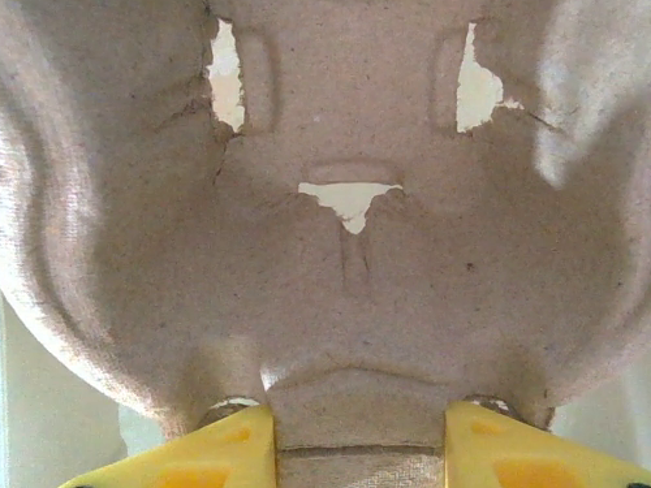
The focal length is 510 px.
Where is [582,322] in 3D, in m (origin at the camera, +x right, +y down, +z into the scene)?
(0.043, 0.013, 0.083)

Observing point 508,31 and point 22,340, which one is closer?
point 508,31

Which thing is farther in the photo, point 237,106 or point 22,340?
point 22,340

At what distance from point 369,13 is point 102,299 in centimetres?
6.8

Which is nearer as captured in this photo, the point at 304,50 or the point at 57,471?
the point at 304,50

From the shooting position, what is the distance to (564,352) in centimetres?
8.3

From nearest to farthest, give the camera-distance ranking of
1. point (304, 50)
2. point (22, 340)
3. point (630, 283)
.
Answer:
point (630, 283)
point (304, 50)
point (22, 340)

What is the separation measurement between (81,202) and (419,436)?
0.209 feet

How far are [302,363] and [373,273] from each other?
22 millimetres

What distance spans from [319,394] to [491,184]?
0.06 meters

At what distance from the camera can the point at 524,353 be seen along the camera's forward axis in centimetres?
8.6

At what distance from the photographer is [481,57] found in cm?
9.6

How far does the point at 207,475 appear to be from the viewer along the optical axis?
7.3 cm

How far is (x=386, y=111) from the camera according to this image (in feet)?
0.34

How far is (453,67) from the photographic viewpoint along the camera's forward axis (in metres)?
0.10

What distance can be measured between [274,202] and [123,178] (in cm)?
3.6

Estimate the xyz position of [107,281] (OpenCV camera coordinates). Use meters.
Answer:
(-0.033, 0.006, 0.080)

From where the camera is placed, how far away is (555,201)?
90mm

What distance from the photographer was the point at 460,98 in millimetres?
101

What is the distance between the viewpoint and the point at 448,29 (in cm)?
9.5

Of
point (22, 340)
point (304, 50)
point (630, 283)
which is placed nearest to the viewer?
point (630, 283)

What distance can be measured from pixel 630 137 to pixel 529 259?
0.099ft

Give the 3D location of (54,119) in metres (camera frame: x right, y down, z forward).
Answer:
(-0.034, -0.016, 0.065)
